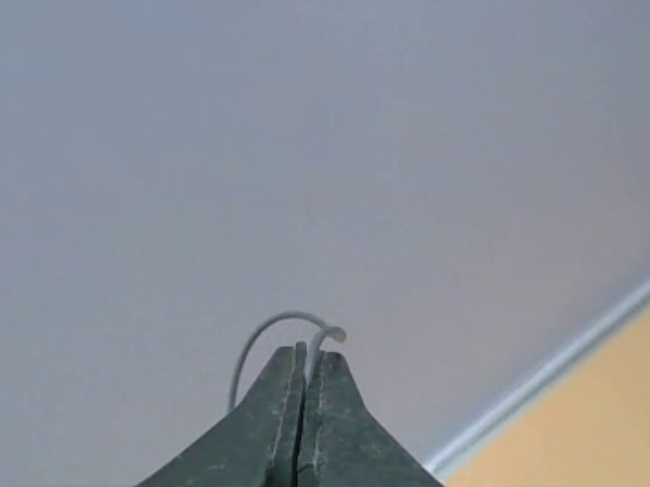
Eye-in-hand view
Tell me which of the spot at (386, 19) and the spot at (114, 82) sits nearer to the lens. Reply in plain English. Depth-wise, of the spot at (386, 19) and the spot at (114, 82), the nearer is the spot at (114, 82).
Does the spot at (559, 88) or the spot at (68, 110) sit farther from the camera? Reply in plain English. Comparing the spot at (559, 88) with the spot at (68, 110), the object at greater depth is the spot at (559, 88).
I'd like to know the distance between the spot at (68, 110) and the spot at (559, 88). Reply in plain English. The spot at (68, 110) and the spot at (559, 88) are 18.3 inches apart.
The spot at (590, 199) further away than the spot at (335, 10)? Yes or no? Yes.
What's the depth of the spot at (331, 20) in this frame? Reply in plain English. In this image, the depth of the spot at (331, 20) is roughly 23.0 inches.
